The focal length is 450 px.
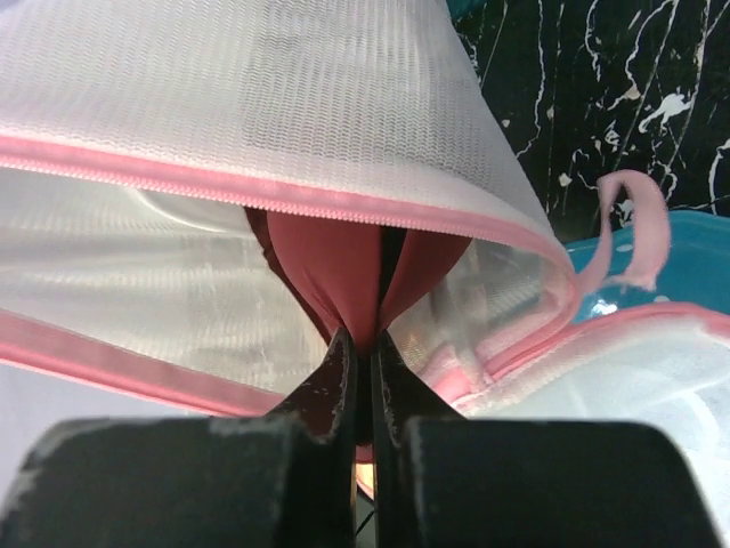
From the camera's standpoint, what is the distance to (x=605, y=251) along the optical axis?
0.683ft

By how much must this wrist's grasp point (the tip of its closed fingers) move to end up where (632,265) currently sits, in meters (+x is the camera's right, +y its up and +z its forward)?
(0.121, 0.025, 0.052)

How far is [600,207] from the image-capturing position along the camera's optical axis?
225 millimetres

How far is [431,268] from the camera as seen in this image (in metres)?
0.121

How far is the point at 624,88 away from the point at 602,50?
2.2 cm

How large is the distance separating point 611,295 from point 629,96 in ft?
0.308

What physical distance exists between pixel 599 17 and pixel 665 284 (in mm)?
130

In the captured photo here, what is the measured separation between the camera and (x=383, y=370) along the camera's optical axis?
0.338 ft

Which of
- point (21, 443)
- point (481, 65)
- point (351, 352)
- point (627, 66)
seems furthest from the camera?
point (21, 443)

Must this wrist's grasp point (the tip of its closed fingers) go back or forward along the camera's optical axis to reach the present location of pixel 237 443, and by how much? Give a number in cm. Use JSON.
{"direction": "back", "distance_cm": 11.7}

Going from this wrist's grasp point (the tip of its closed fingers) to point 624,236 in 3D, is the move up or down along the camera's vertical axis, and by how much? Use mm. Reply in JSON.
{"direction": "up", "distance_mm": 39}

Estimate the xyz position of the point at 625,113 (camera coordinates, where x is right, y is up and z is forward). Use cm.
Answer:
(12.1, 7.8, 20.9)

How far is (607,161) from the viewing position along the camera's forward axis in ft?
0.720

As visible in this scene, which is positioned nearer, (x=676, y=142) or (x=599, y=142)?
(x=676, y=142)

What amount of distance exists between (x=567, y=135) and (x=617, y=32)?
0.161ft

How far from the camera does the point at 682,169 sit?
19.7cm

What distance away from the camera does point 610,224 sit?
22.3 centimetres

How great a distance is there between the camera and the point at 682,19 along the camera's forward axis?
188mm

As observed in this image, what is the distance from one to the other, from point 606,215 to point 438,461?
22.8 centimetres

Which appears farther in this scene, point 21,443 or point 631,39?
point 21,443

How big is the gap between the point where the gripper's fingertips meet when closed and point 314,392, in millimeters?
59

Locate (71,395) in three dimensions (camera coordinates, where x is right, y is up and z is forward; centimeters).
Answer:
(-46.5, -18.2, 68.9)

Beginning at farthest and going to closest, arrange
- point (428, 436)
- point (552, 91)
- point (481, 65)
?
point (481, 65)
point (552, 91)
point (428, 436)

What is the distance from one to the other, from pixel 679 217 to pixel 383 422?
0.577 ft

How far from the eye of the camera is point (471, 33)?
26.2cm

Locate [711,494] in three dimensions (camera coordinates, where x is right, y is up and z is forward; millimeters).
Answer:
(152, -96, 196)
